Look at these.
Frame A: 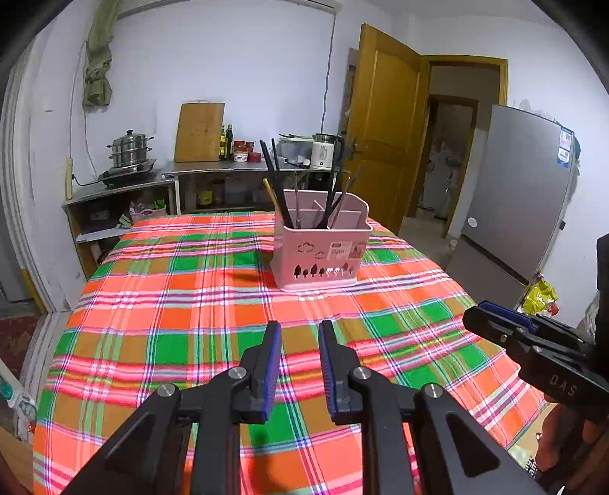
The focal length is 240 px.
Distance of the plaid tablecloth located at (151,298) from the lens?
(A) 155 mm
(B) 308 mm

B

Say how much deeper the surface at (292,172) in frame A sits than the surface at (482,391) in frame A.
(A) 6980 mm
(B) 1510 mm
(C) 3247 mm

B

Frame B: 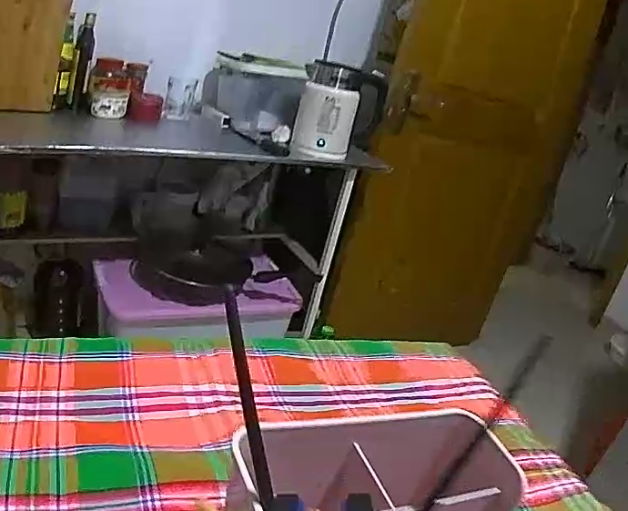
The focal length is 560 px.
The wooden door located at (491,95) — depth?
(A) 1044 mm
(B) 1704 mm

B

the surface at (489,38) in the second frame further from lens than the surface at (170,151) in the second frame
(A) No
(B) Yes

B

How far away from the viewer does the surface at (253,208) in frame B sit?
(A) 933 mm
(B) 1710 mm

B

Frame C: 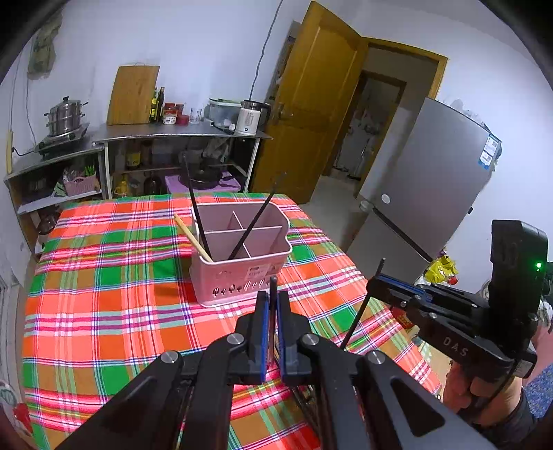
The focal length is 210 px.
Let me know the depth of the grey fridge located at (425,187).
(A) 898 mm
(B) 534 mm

A

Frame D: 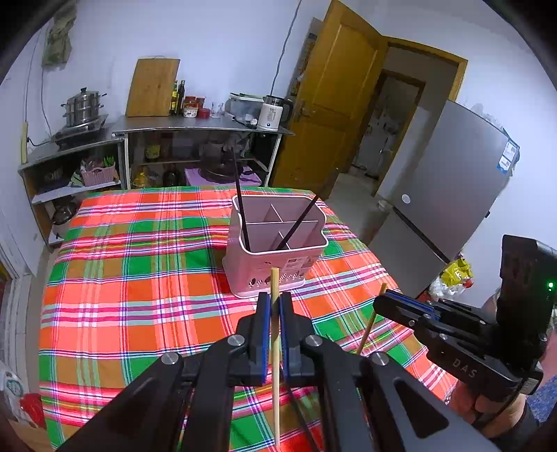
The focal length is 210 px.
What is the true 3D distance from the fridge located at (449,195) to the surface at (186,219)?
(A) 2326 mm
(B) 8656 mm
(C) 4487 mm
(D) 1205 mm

D

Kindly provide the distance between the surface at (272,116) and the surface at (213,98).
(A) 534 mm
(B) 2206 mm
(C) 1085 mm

A

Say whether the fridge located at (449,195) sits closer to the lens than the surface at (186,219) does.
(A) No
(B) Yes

A

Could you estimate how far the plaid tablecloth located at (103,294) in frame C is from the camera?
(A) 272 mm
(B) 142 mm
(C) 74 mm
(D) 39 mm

A

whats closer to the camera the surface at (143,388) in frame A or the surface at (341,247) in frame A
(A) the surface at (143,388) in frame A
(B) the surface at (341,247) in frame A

A

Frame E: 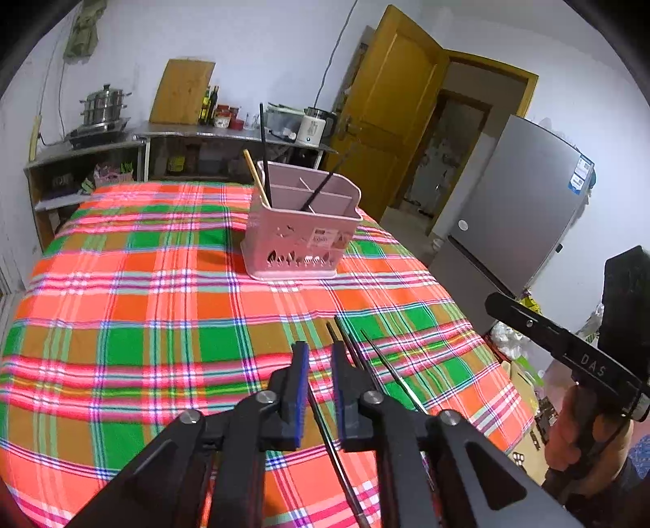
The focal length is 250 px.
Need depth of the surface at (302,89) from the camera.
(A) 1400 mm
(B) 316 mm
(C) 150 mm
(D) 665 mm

A

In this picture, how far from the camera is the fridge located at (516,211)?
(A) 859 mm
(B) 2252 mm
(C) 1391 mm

A

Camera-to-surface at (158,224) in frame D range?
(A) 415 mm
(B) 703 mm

A

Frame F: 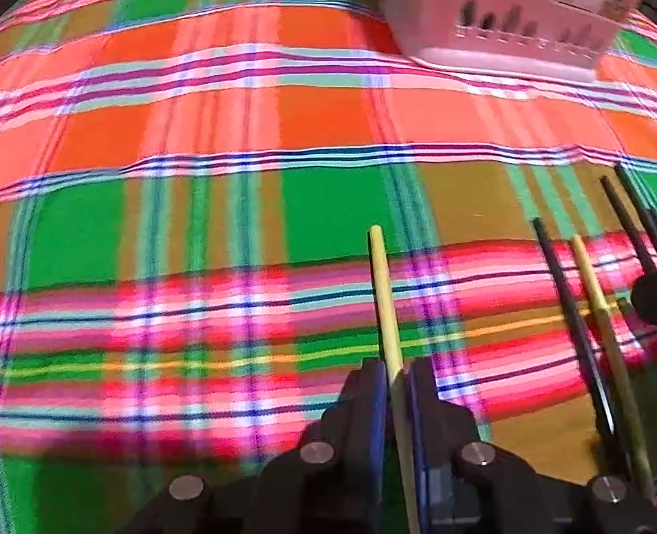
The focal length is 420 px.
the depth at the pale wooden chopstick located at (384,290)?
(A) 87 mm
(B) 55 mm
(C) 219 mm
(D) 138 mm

D

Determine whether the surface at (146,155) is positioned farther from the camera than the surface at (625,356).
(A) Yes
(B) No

A

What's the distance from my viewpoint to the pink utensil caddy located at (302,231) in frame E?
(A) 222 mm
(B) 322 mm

B

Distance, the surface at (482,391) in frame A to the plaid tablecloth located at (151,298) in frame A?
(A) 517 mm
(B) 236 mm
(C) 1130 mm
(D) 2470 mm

A

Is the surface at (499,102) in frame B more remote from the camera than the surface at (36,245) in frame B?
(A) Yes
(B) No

A

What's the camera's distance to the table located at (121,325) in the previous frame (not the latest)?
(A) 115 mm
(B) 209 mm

B

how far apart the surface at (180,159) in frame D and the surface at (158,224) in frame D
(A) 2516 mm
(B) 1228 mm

B

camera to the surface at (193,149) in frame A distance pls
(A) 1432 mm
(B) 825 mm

A

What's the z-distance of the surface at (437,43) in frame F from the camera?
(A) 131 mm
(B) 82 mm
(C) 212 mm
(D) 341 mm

C

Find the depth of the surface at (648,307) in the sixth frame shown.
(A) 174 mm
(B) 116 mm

B

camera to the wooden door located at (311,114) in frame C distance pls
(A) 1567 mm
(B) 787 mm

A

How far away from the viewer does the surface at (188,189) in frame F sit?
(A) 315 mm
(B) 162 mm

B

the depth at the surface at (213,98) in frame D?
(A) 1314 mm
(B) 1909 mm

A

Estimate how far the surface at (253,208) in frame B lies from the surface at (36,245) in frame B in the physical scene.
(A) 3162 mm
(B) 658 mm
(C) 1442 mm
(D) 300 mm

B

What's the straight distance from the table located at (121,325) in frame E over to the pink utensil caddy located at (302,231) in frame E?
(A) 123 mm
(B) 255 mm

B

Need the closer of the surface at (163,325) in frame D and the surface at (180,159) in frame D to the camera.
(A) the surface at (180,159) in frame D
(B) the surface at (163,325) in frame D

B

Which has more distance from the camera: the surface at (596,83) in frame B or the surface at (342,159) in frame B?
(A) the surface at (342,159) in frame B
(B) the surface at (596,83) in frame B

B

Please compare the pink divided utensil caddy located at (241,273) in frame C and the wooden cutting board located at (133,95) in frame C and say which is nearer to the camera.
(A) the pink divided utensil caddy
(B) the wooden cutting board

A

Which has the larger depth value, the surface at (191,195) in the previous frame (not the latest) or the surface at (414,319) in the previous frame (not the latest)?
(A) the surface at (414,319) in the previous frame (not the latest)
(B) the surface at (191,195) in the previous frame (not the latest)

B

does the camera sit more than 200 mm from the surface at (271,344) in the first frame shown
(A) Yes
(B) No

B

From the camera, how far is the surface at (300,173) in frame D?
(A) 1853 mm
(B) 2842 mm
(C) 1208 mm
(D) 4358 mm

A

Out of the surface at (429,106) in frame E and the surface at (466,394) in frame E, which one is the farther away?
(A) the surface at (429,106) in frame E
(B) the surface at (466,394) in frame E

A

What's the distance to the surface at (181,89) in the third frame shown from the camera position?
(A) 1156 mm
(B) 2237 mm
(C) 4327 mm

A

